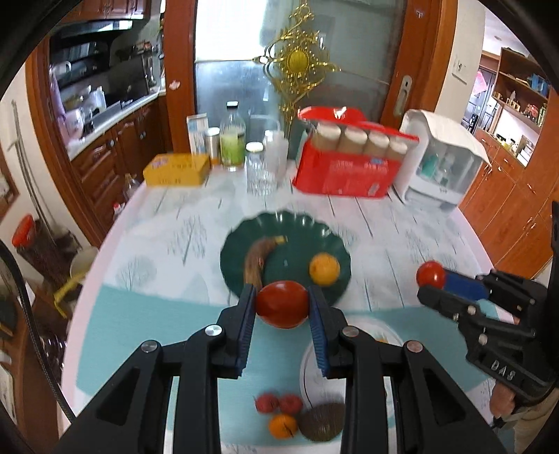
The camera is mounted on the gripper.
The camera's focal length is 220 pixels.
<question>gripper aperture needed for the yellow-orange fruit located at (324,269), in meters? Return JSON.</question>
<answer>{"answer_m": 0.055}</answer>
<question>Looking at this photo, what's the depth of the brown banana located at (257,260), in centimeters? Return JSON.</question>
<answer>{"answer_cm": 36.2}</answer>
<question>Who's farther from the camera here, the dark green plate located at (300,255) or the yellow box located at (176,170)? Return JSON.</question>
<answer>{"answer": "yellow box"}</answer>
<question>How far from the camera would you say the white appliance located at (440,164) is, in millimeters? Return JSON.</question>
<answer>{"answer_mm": 476}</answer>
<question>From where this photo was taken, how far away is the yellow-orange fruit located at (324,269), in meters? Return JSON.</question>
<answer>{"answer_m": 0.353}</answer>
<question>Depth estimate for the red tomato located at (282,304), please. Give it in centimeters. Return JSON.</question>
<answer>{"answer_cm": 11.2}</answer>
